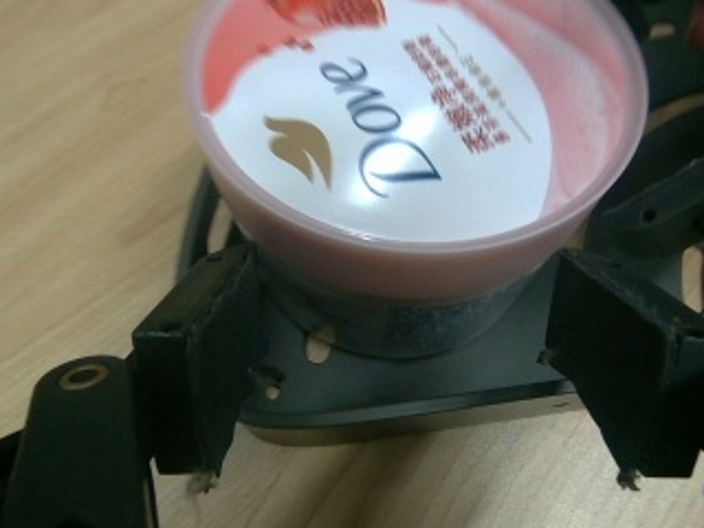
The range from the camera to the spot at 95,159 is 0.18 m.
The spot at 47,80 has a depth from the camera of 0.20 m.
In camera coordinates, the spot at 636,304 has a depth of 0.07 m.
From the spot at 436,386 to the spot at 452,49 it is 0.09 m.
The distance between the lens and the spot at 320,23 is 0.11 m.
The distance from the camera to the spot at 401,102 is 0.09 m.
